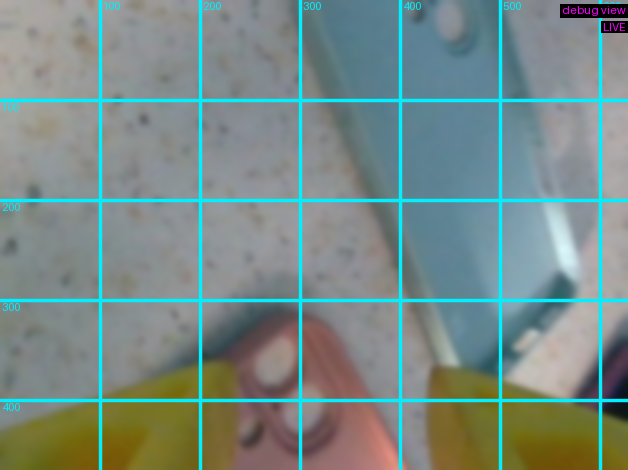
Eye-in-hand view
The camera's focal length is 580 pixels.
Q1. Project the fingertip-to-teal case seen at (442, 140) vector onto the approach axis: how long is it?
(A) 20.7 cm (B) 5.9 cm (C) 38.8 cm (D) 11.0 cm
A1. (D)

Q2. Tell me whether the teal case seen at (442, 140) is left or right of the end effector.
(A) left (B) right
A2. (B)

